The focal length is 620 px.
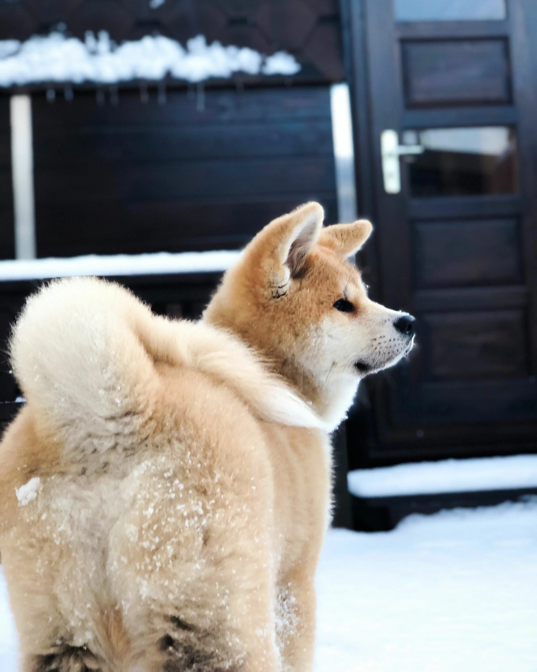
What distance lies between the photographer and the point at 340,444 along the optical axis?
2580 millimetres

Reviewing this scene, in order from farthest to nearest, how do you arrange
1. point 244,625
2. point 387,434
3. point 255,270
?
point 387,434 → point 255,270 → point 244,625

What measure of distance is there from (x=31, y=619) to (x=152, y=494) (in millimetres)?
228

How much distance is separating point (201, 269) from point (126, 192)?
872mm

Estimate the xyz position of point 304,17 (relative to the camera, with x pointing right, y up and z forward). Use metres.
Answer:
(0.19, 1.63, 3.18)

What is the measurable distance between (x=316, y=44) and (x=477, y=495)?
2337 mm

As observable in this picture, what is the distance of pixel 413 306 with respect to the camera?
310 centimetres

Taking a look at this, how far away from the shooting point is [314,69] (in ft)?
10.4

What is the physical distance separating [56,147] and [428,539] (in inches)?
101

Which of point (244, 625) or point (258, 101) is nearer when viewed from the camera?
point (244, 625)

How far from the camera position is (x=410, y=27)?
3.13 metres

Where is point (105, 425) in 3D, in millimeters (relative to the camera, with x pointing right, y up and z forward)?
(-211, -116, 806)

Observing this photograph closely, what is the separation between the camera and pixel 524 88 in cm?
316

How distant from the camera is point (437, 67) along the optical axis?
3156mm

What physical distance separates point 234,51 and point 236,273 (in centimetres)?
229

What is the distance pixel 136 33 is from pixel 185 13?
0.90ft

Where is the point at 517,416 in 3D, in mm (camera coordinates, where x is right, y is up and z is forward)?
(1228, -398, 3064)

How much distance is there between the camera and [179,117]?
125 inches

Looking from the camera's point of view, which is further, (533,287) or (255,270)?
(533,287)

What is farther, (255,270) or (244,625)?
(255,270)

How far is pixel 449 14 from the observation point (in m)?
3.16

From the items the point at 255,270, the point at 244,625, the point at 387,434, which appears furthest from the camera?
the point at 387,434

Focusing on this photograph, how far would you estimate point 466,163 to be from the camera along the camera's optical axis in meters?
3.21
